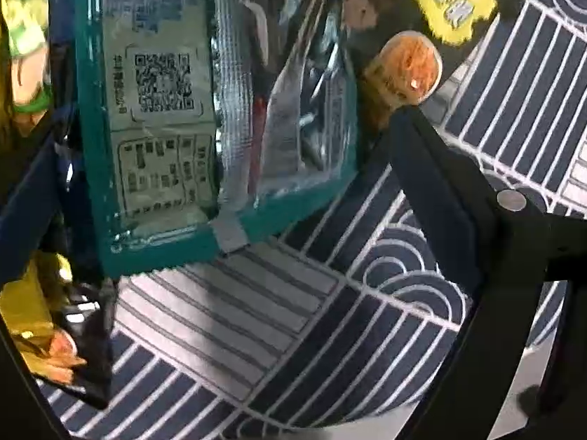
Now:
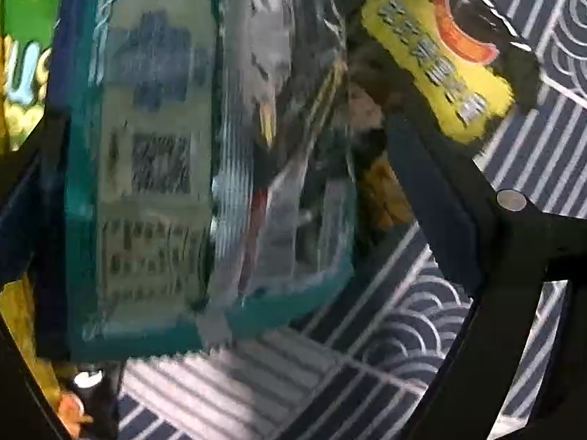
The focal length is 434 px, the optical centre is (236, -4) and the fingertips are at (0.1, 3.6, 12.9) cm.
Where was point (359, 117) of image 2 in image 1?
[354, 17]
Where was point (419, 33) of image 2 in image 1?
out of view
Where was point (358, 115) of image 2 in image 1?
[353, 16]
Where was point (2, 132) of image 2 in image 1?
out of view
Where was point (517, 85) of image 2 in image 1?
out of view
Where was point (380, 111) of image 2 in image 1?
[374, 11]
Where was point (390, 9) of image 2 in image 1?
out of view
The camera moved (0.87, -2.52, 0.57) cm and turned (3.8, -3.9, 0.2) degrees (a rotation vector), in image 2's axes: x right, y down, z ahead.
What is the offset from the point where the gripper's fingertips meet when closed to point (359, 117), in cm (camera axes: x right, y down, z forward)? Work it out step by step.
Match in image 1: (354, 17)
Lens distortion: too large to triangulate
Depth ≈ 13.6 cm
Right of the camera ≈ 4.1 cm
Down from the camera ≈ 4.0 cm
Offset = (right, down, depth) - fingertips = (4.1, 4.0, 13.6) - (0.1, 3.6, 12.9) = (4.0, 0.4, 0.7) cm
Would the fingertips close on that exact spot? maybe
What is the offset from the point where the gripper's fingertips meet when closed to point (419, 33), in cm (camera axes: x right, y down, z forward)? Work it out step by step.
Match in image 1: out of view, so can't triangulate
Depth ≈ 13.9 cm
Right of the camera ≈ 6.2 cm
Down from the camera ≈ 1.3 cm
Offset = (right, down, depth) - fingertips = (6.2, 1.3, 13.9) - (0.1, 3.6, 12.9) = (6.1, -2.3, 1.0) cm
Would the fingertips close on that exact spot? no
